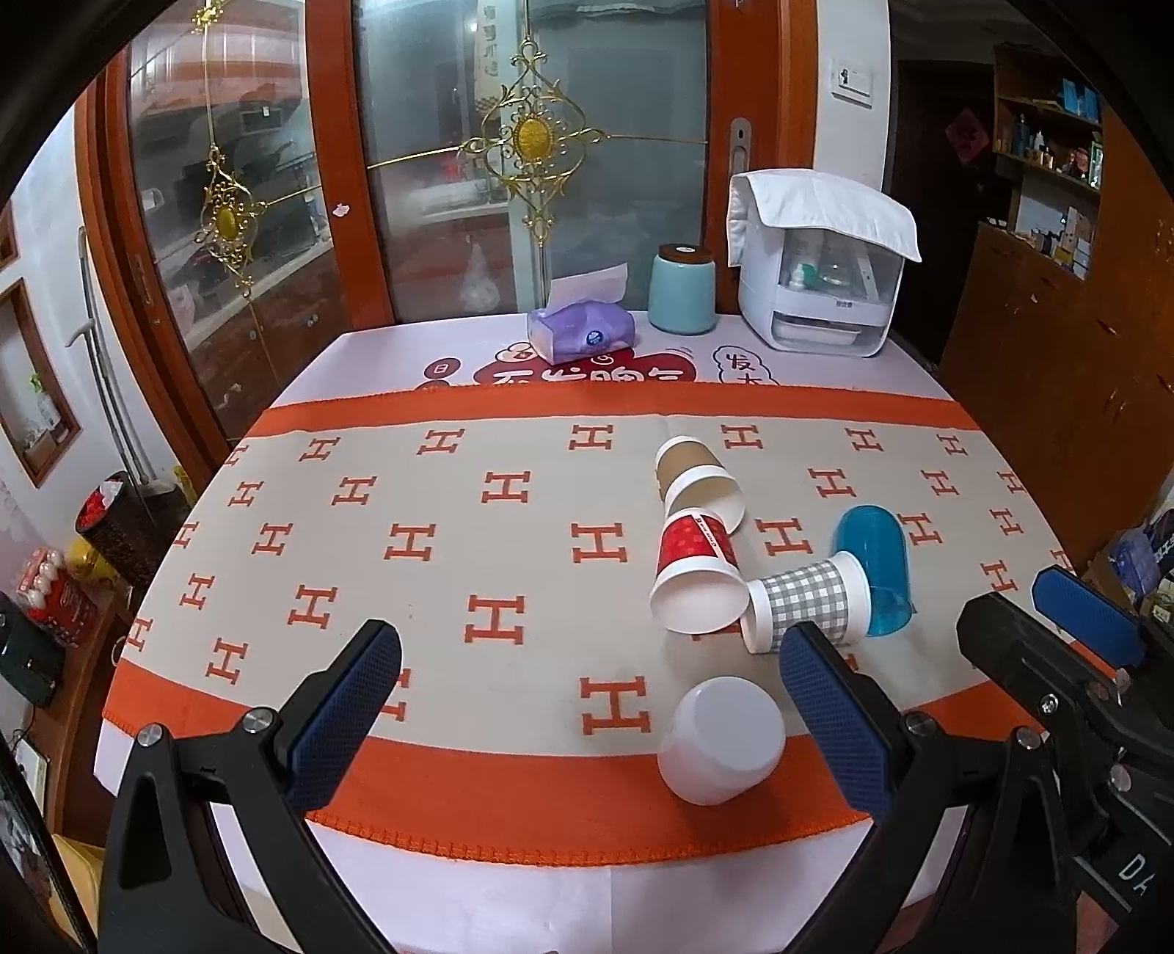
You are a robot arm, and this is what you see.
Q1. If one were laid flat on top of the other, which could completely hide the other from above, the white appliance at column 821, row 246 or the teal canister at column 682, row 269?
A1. the white appliance

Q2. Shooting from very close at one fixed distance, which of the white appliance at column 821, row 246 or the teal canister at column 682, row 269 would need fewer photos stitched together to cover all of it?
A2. the teal canister

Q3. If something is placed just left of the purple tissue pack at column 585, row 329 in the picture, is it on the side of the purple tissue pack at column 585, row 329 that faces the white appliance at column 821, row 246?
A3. no

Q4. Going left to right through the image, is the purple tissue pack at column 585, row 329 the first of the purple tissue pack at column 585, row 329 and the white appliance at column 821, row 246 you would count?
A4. yes

